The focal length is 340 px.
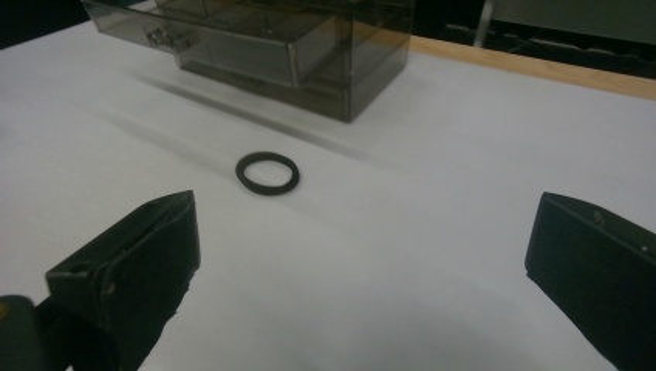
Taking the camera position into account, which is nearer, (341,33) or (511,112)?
(341,33)

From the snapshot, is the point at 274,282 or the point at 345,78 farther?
the point at 345,78

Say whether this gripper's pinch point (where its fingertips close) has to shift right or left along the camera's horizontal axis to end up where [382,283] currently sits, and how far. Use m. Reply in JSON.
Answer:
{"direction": "right", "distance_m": 0.024}

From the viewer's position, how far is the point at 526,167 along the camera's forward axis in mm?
264

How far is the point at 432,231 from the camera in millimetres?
224

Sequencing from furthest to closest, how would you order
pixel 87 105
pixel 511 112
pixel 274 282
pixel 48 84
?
pixel 48 84 → pixel 87 105 → pixel 511 112 → pixel 274 282

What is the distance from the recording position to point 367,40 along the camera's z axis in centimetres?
27.6

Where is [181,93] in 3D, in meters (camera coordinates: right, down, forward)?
(-0.156, -0.098, 0.359)

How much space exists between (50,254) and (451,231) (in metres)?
0.263

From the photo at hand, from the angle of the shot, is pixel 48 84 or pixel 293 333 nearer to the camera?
pixel 293 333

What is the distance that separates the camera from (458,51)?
1.497ft

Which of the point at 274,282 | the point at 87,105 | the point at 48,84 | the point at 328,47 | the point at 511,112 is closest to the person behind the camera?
the point at 274,282

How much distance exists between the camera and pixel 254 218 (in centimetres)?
23.5

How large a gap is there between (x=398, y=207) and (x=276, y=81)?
12.1 cm

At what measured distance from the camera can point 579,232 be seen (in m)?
0.073

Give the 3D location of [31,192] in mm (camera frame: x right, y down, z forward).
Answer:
(-228, 6, 258)

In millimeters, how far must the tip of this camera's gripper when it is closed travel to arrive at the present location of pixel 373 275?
103

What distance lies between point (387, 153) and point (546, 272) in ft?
0.667

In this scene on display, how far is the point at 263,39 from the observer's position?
8.10 inches

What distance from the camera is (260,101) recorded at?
34.3 centimetres

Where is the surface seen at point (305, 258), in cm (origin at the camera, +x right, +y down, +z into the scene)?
(-1.4, 4.6, 21.2)

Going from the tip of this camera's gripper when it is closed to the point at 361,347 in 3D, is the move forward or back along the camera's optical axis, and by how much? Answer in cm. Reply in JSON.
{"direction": "forward", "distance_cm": 6.1}

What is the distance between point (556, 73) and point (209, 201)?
42.2cm

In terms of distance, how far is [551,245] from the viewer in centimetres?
8.1

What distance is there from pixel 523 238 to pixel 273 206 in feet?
0.559

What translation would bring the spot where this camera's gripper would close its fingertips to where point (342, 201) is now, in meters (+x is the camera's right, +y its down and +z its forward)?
(0.002, 0.005, 0.132)

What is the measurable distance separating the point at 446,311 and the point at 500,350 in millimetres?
31
